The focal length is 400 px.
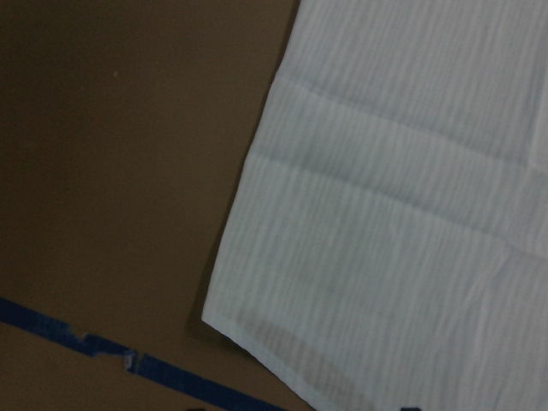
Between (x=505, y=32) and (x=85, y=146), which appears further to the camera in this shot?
(x=505, y=32)

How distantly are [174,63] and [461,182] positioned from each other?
16.5 cm

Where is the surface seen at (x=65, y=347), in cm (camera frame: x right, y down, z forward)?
(-10.1, 6.7, 19.2)

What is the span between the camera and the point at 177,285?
0.653ft

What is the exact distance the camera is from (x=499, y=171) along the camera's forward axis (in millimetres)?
213

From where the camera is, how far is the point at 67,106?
0.20 meters

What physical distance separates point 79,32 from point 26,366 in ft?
0.56

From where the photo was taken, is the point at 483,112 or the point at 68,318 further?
the point at 483,112

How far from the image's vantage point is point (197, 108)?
20.9 cm

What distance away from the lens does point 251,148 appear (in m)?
0.21

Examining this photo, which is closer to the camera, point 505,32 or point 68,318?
point 68,318

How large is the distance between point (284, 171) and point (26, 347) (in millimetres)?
152

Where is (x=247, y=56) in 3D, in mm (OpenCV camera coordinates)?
(-14, -81, 215)

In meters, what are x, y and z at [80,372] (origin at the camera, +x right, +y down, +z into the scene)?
(-0.093, 0.079, 0.191)

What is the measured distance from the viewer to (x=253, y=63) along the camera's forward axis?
0.705 feet

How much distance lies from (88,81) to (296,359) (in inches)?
6.97

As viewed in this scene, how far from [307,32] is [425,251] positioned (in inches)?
5.23

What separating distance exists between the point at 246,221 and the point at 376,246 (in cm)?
6.8

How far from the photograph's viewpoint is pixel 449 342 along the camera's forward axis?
0.20 m

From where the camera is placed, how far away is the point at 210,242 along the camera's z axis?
0.20 m

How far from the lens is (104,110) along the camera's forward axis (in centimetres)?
20.6
